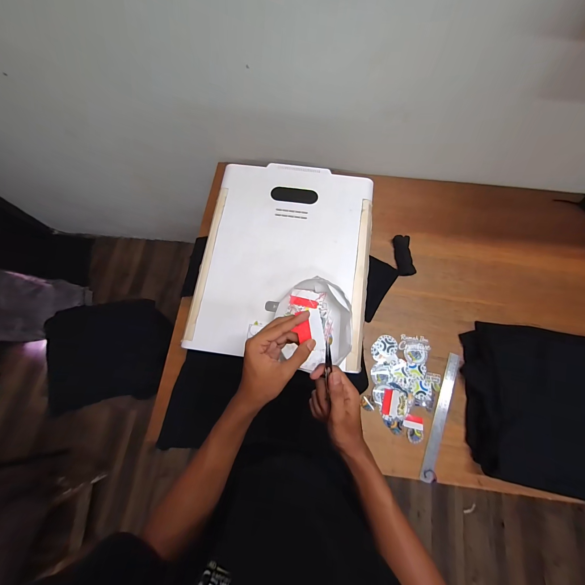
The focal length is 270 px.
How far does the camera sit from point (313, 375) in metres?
0.407

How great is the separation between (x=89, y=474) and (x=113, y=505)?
0.194 meters

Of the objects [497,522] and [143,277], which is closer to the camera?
[497,522]

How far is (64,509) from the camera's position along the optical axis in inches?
44.58

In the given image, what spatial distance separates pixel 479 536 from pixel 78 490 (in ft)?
6.110

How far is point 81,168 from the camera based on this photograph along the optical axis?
1.483 m

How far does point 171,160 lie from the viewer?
1704 mm

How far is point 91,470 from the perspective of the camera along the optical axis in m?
1.338

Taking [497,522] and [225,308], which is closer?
[225,308]

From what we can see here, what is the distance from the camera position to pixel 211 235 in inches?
26.68

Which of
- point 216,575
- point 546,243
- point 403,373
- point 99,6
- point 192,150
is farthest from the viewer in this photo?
point 192,150

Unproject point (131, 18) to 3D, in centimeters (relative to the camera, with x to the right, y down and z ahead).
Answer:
(-75.5, -128.5, 124.6)

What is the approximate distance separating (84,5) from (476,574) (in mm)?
3097

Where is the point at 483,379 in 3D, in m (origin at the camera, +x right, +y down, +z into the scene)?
(0.483, 0.220, 0.670)

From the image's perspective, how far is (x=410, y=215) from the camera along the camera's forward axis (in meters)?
0.885

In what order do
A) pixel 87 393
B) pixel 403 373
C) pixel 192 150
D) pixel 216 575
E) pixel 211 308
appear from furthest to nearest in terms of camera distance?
pixel 192 150
pixel 87 393
pixel 403 373
pixel 211 308
pixel 216 575

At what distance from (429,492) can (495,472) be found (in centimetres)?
93.6

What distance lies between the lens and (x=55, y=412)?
1.014 m

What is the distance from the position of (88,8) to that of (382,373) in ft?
6.232

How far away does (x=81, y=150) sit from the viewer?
142.4 cm

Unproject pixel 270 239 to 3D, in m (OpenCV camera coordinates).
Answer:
(-0.056, -0.135, 0.672)

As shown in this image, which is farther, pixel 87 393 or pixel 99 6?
pixel 99 6

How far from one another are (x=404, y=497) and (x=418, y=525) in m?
0.130
